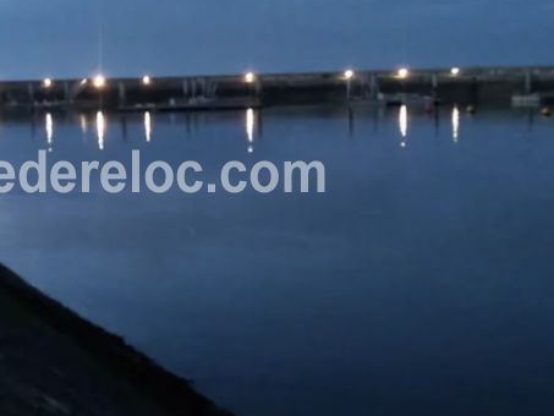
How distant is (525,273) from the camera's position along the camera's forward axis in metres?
21.8

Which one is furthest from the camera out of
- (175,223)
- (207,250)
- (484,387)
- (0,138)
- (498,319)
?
(0,138)

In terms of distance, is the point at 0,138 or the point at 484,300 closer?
the point at 484,300

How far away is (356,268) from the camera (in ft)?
69.8

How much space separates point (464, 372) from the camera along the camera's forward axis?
13996 millimetres

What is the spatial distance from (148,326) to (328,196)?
61.6ft

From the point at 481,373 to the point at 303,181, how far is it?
948 inches

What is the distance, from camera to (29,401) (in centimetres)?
669

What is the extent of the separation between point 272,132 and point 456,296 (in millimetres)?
51928

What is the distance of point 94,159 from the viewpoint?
161ft

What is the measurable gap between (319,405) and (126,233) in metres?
14.4

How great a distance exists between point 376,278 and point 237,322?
192 inches

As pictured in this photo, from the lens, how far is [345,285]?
19495 mm

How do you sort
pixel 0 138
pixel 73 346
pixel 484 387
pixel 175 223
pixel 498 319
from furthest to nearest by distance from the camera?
pixel 0 138
pixel 175 223
pixel 498 319
pixel 484 387
pixel 73 346

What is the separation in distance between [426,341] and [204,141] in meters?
48.3

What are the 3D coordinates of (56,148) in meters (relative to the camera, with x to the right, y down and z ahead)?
(-13.17, -3.54, 56.86)

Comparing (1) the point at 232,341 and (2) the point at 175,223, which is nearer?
(1) the point at 232,341

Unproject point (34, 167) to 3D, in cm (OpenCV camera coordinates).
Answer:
(-1107, -186, 4335)

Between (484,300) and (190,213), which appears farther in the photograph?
(190,213)

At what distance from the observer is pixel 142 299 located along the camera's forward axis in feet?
60.1

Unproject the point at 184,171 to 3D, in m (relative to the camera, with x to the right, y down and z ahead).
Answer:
(-4.09, -1.58, 42.28)

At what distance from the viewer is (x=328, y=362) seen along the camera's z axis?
1408cm

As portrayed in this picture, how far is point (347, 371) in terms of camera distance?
44.9 ft
